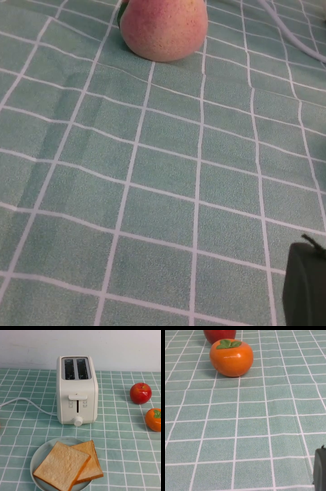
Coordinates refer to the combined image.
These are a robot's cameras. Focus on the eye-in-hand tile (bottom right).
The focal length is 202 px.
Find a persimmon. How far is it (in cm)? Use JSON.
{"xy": [231, 358], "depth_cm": 39.5}
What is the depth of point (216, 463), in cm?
27.5
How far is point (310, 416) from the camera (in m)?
0.338
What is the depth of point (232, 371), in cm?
41.0
